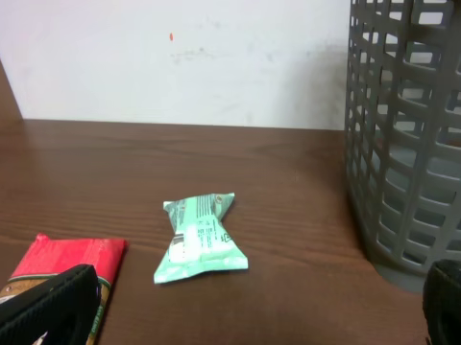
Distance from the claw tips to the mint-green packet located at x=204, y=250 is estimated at 21.0 cm.
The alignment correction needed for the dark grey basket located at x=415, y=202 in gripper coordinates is 12.8 cm to the right and 5.1 cm down.
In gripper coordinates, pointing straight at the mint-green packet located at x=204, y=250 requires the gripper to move down.
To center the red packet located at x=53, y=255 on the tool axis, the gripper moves 18.5 cm to the left and 13.1 cm down.
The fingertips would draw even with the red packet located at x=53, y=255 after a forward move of 16.2 cm.
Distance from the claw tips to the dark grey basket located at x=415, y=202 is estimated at 18.9 cm.
